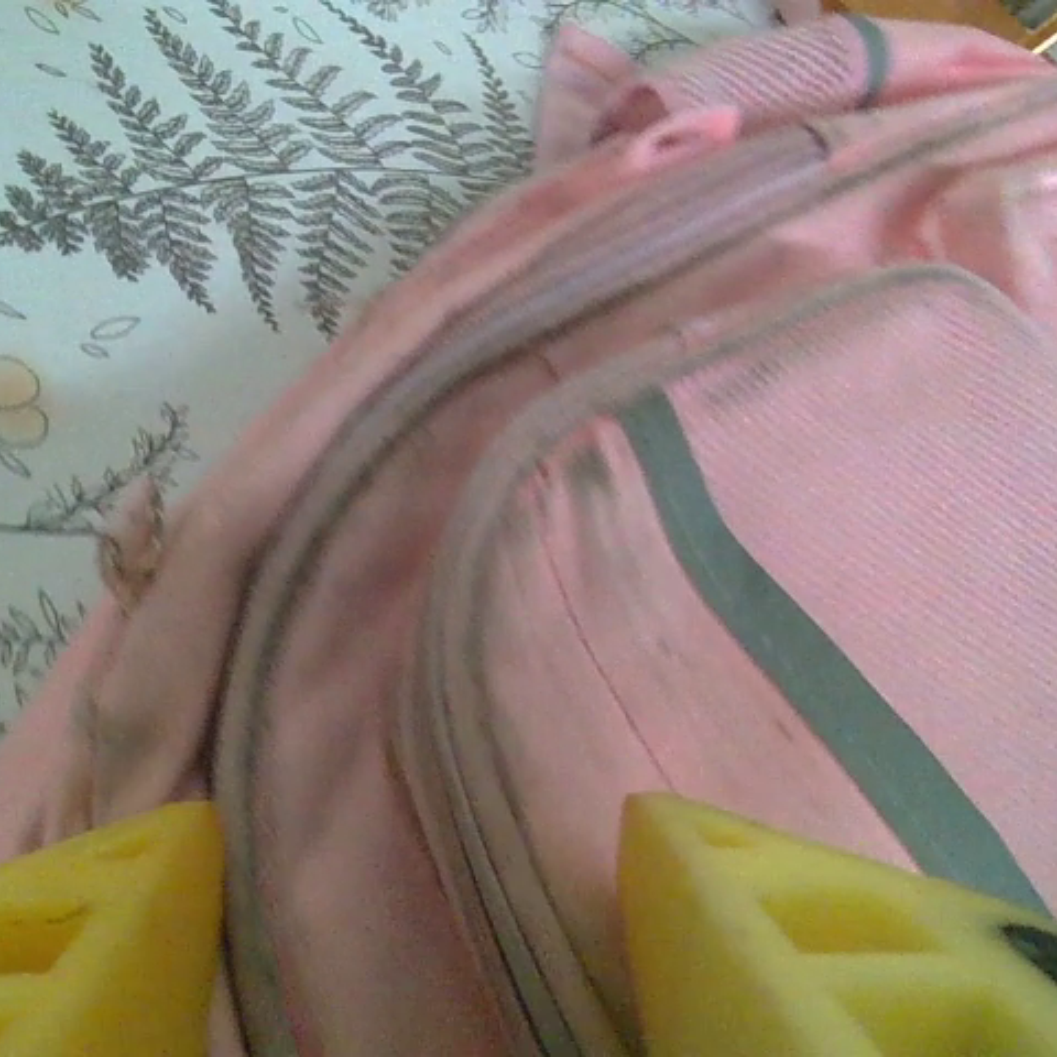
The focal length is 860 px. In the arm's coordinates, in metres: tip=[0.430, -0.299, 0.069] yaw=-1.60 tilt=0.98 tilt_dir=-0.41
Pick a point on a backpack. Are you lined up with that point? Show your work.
Backpack: pixel (560, 478)
Spot straight below the gripper: (369, 852)
Error right in the picture: about 0.028 m
Error up in the picture: about 0.056 m
Picture right, in the arm's axes = (cos(yaw), sin(yaw)) = (cos(-1.60), sin(-1.60)) = (-0.029, -1.000)
Picture up, in the arm's axes = (-sin(yaw), cos(yaw)) = (1.000, -0.029)
Move = error right * picture right + error up * picture up = 0.028 * (-0.029, -1.000) + 0.056 * (1.000, -0.029) = (0.055, -0.030) m
Target = tip + move = (0.430, -0.299) + (0.055, -0.030) = (0.485, -0.329) m
Length of the move = sqrt(0.055^2 + (-0.030)^2) = 0.063 m
Lined up (within 0.02 m)? 0.063 >= 0.02, so no
